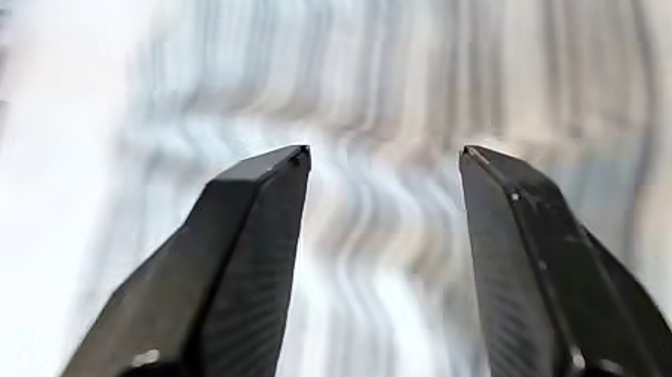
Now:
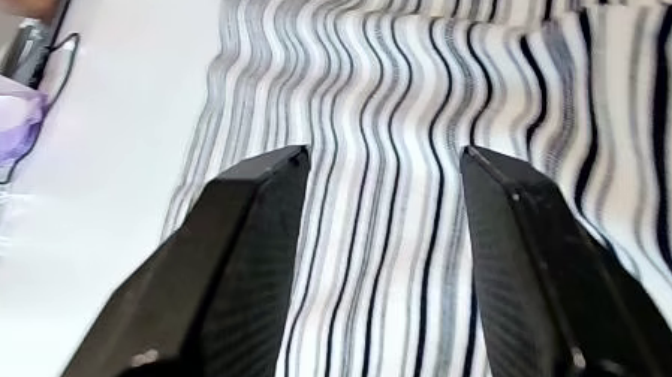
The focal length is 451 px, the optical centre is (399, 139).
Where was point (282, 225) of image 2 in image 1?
on the gripper
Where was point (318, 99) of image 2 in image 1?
hidden
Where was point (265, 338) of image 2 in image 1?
on the gripper
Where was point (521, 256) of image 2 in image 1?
on the gripper
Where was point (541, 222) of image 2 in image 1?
on the gripper
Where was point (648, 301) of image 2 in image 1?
on the gripper
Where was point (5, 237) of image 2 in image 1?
out of view
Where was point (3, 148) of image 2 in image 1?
out of view
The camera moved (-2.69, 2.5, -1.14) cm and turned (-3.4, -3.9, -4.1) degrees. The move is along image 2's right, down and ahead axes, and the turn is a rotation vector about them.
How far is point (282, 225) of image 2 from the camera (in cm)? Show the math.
Match in image 1: it moves with the camera, so can't triangulate
Estimated depth ≈ 8.0 cm
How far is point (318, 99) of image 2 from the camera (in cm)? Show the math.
Match in image 1: hidden, so can't triangulate
Estimated depth ≈ 23.3 cm
